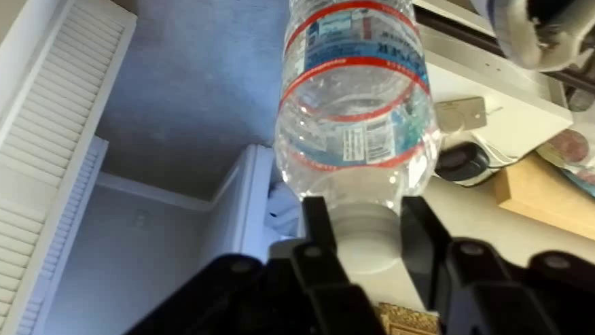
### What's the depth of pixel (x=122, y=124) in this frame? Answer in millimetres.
2681

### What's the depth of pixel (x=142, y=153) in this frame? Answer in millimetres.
2932

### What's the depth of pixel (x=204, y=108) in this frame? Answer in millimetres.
2518

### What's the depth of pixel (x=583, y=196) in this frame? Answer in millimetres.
1580

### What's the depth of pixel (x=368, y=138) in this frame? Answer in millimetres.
190

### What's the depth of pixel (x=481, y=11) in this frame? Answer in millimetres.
424

